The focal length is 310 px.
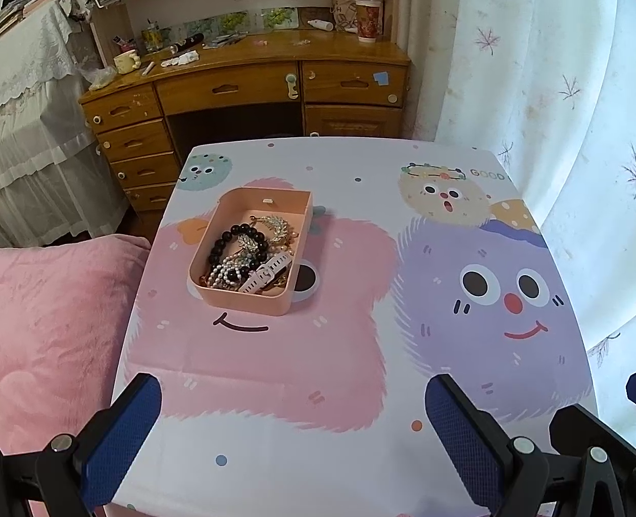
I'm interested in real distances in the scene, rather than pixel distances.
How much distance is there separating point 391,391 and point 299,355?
11.3 cm

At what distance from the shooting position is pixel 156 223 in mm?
1376

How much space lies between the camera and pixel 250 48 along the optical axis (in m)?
0.91

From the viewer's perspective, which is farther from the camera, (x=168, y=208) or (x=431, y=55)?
(x=431, y=55)

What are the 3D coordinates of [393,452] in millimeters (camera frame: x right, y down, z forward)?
(84, 201, 279)

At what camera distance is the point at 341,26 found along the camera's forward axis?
1050mm

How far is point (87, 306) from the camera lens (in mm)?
532

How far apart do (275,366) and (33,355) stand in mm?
572

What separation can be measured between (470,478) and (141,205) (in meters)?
1.54

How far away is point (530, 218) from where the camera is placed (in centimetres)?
49.3

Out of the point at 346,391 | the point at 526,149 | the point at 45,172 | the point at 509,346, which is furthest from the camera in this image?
the point at 45,172

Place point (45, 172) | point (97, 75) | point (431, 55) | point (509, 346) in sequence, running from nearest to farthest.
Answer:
1. point (509, 346)
2. point (431, 55)
3. point (97, 75)
4. point (45, 172)

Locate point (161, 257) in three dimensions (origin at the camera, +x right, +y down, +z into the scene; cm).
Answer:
(-23.5, -0.4, 43.5)

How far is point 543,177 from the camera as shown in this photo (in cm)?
44.9

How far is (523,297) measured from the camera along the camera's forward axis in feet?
1.28

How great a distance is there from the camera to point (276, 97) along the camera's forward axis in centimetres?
93.9

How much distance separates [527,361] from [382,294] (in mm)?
224

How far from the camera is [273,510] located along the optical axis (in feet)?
0.79

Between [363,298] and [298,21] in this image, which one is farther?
[298,21]

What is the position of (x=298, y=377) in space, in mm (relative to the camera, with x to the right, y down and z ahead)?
(-20, 132, 331)

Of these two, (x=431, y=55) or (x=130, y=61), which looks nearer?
(x=431, y=55)

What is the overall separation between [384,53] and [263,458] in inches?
43.19

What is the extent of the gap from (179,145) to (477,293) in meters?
1.14
